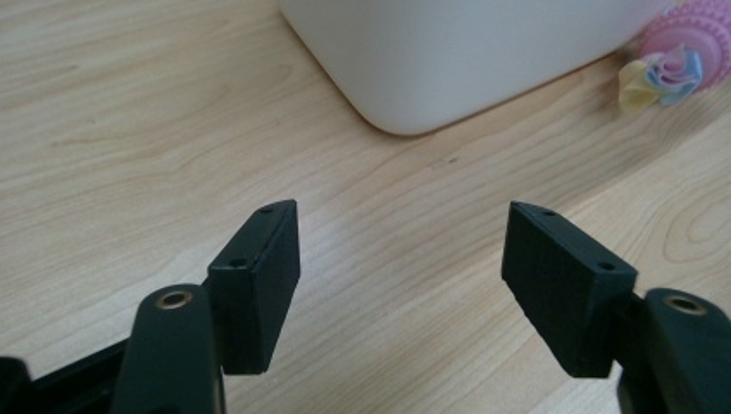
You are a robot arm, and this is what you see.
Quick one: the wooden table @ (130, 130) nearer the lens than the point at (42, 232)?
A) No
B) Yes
A) No

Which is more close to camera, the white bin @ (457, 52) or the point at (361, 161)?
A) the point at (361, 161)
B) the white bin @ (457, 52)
B) the white bin @ (457, 52)

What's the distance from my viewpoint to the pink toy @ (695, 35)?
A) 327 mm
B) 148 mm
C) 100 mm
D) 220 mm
D) 220 mm

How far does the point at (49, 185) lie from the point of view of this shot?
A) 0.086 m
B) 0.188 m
B) 0.188 m

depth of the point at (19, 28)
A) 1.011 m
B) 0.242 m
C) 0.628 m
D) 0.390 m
B) 0.242 m

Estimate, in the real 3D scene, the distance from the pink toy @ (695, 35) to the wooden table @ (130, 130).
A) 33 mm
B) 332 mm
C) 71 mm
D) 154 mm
B) 332 mm

